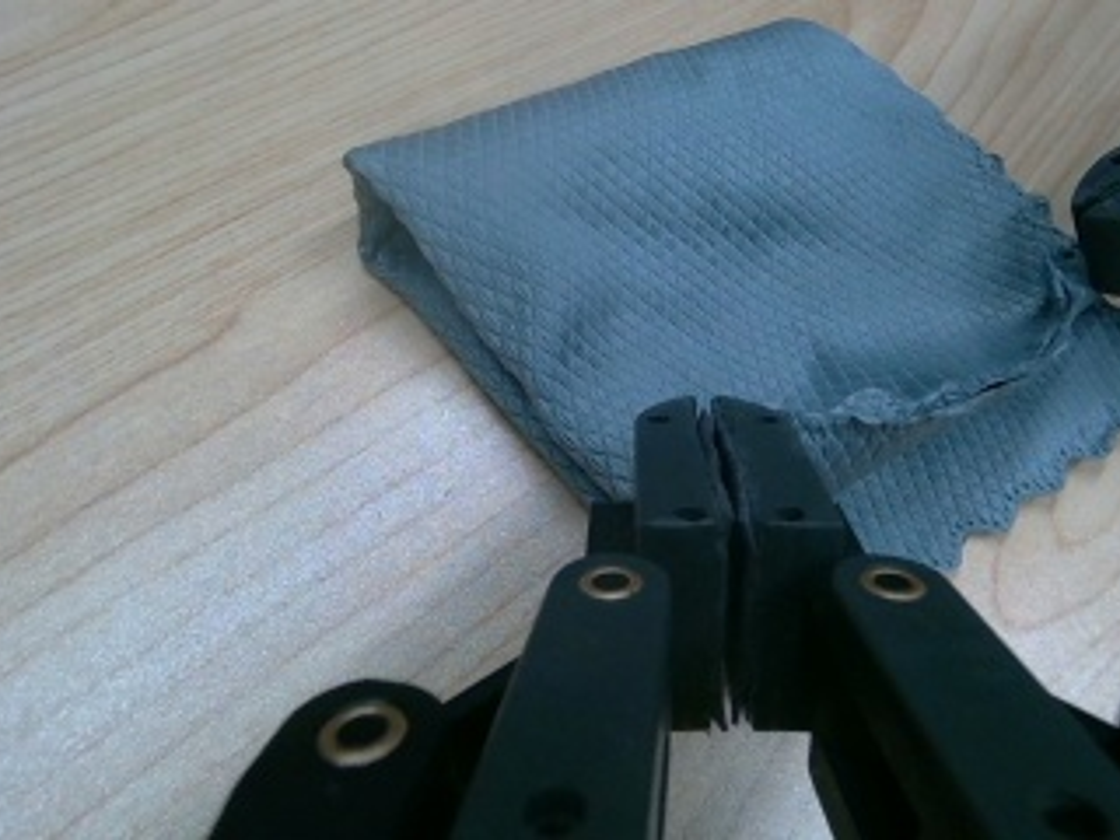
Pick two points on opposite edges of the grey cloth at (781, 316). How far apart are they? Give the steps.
Physical span ≈ 10.2 cm
Endpoints: (567, 88), (981, 530)
Apparent span = sqrt((981 - 567)^2 + (530 - 88)^2) = 606 px
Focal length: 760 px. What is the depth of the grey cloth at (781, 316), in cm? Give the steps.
Depth = focal length * physical span / apparent span = 760 * 10.2 / 606 = 12.8 cm
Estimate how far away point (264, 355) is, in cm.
12.7
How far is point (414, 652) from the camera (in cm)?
10.7
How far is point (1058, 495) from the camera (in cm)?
13.3
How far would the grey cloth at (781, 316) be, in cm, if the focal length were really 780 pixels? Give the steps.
Depth = focal length * physical span / apparent span = 780 * 10.2 / 606 = 13.1 cm
